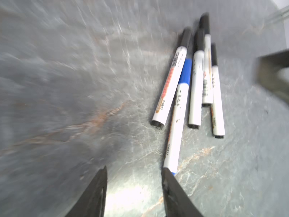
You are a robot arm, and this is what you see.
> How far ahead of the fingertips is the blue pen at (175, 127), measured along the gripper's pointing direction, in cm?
5.7 centimetres
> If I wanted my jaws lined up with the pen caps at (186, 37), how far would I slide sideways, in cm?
Right 7.7 centimetres
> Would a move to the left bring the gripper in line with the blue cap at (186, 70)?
No
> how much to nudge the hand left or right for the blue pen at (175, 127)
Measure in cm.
Right 5.4 centimetres
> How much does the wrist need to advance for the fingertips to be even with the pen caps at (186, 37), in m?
0.126 metres
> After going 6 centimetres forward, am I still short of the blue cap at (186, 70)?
Yes
